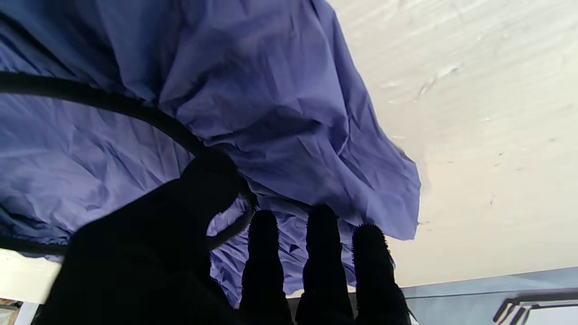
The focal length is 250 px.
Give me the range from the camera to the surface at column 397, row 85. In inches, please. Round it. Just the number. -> 4
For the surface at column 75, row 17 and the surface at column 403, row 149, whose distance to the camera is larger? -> surface at column 403, row 149
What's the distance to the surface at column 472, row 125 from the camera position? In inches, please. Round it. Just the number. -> 5
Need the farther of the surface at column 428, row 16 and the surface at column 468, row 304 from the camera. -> surface at column 468, row 304
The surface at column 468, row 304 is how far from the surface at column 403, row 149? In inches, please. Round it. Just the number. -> 15
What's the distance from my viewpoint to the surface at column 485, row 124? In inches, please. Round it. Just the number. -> 5
